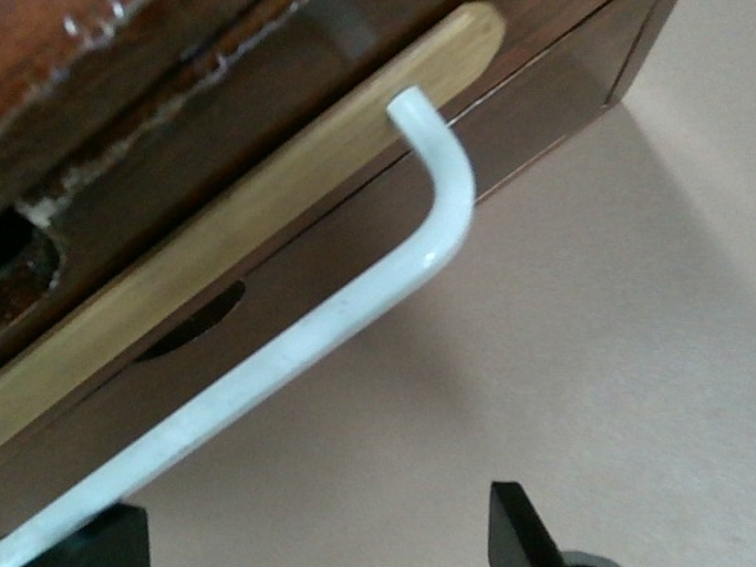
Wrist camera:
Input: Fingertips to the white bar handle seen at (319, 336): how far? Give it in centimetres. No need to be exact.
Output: 7
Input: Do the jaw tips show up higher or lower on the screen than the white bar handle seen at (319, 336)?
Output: lower
